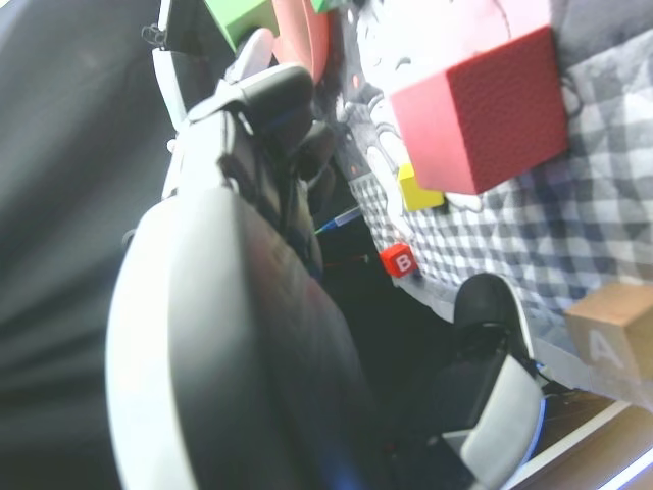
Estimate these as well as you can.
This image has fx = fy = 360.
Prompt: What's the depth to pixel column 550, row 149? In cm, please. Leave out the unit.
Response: 14.2

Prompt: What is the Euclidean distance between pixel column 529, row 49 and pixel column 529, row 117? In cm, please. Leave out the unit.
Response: 2.4

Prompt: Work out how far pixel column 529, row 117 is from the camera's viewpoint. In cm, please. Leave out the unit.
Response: 13.6

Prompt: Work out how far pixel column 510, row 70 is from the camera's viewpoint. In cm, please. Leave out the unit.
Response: 12.8

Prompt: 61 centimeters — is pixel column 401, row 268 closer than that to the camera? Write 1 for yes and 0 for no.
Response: 1

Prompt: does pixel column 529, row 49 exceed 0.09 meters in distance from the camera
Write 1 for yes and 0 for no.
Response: 1

